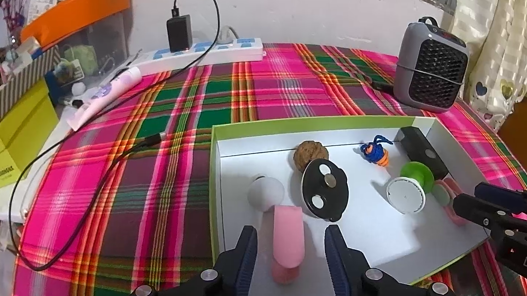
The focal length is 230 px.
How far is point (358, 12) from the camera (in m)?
0.463
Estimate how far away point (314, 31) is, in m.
0.498
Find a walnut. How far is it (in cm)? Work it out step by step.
Pixel: (310, 152)
Edge pixels: (293, 162), (323, 146)
Apparent size = sqrt((323 - 293)**2 + (162 - 146)**2) = 34 px
Physical size ~ 2.7 cm
Depth = focal length * physical size / apparent size = 230 * 2.7 / 34 = 18.3 cm
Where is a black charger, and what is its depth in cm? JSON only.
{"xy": [179, 33], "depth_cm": 30.0}
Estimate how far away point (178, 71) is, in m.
0.318
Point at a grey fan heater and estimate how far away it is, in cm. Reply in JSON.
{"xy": [430, 69], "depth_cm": 24.2}
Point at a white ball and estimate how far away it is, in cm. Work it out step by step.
Pixel: (265, 192)
Edge pixels: (249, 202), (282, 184)
Apparent size = sqrt((282 - 249)**2 + (202 - 184)**2) = 38 px
Physical size ~ 2.6 cm
Depth = focal length * physical size / apparent size = 230 * 2.6 / 38 = 15.7 cm
